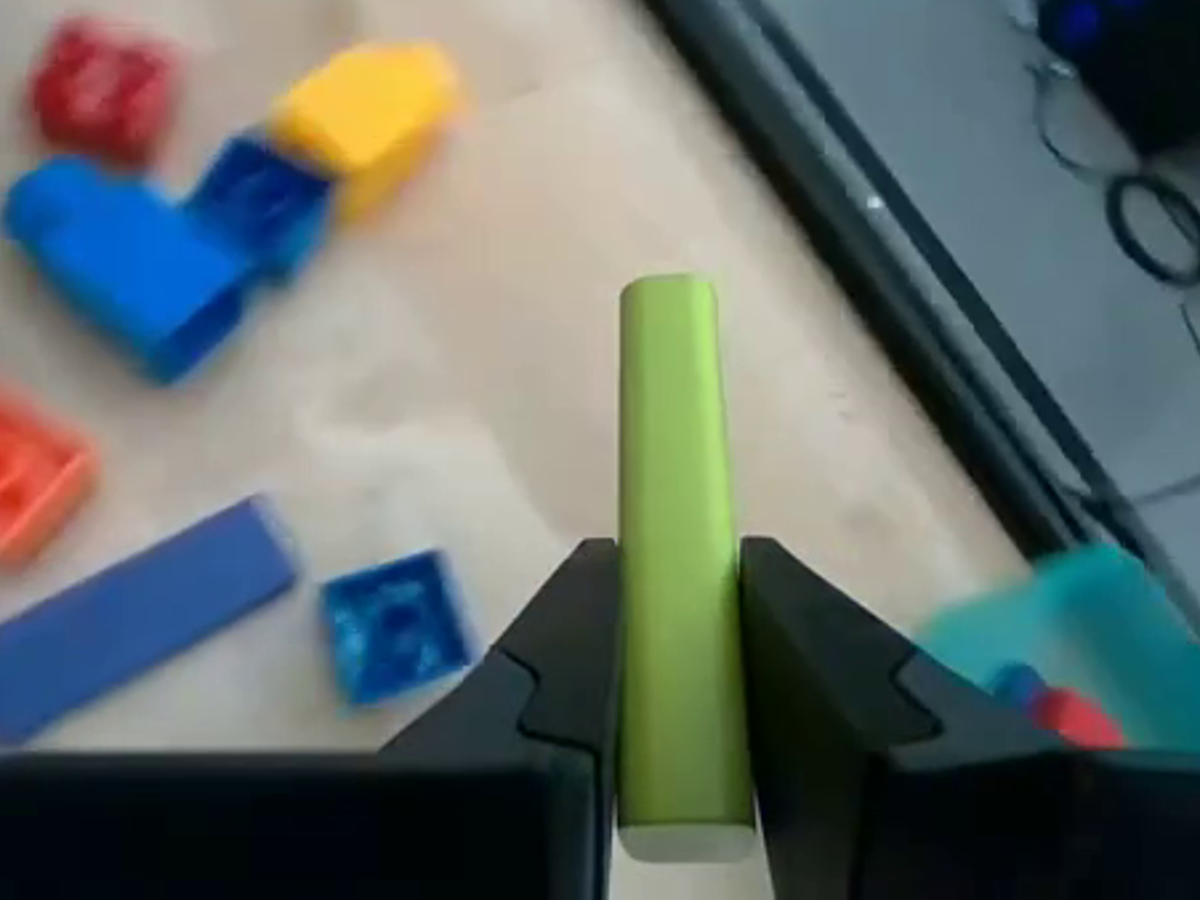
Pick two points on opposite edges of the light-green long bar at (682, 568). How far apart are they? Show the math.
Real size ≈ 1.3 cm
Endpoints: (621, 568), (738, 568)
Apparent size = 738 - 621 = 117 px
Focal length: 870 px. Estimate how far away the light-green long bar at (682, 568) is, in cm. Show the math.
Depth = focal length × real size / apparent size = 870 × 1.3 / 117 = 9.7 cm
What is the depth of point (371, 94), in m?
0.256
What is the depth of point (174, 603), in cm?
20.7
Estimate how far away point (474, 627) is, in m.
0.247
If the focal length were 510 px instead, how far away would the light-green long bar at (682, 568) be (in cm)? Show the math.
Depth = focal length × real size / apparent size = 510 × 1.3 / 117 = 5.7 cm
